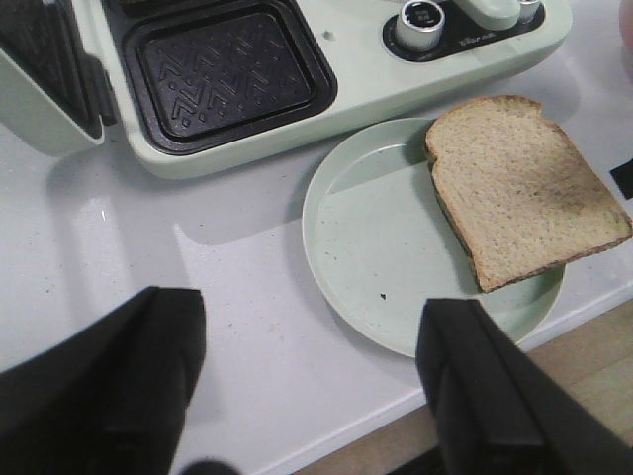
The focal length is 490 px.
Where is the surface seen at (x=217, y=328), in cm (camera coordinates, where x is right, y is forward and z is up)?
(-6.8, 33.2, -7.5)

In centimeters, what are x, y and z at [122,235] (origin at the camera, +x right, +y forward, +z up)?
(-14.2, 35.8, -1.3)

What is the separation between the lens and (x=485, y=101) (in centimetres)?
38.4

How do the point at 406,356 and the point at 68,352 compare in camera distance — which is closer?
the point at 68,352

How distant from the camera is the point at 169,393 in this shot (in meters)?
0.09

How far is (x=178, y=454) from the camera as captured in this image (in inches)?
11.75

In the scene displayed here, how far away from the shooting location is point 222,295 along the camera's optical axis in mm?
342

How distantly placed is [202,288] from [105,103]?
0.14 metres

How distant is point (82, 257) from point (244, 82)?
0.557 ft

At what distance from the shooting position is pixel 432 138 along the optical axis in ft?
1.23

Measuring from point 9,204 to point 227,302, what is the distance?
180 millimetres

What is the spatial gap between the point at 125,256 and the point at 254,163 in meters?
0.12

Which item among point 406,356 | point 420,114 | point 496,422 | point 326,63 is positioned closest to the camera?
point 496,422

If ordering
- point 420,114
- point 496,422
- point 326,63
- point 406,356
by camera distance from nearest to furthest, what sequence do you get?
point 496,422
point 406,356
point 326,63
point 420,114

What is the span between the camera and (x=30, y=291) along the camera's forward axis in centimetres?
33.7

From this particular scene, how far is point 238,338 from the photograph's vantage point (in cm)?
33.0

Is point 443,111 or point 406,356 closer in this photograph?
point 406,356

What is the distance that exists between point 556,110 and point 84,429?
443mm

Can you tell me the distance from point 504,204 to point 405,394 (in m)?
0.15

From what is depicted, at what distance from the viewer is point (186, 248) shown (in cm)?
35.6

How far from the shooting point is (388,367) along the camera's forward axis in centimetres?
32.6

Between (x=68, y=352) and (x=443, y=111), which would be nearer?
(x=68, y=352)

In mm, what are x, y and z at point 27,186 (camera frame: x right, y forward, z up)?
(-218, 371, 23)
